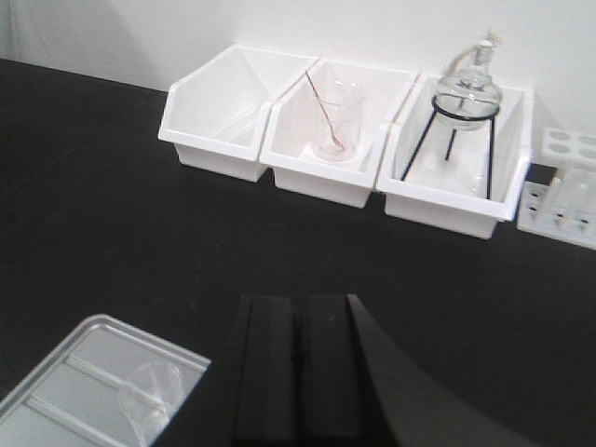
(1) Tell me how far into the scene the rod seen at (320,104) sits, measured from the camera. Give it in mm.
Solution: Around 671 mm
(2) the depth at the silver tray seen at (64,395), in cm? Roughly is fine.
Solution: Around 40 cm
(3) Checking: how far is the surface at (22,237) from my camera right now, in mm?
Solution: Around 571 mm
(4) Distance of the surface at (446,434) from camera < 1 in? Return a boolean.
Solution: False
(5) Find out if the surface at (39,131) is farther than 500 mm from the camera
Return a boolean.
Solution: True
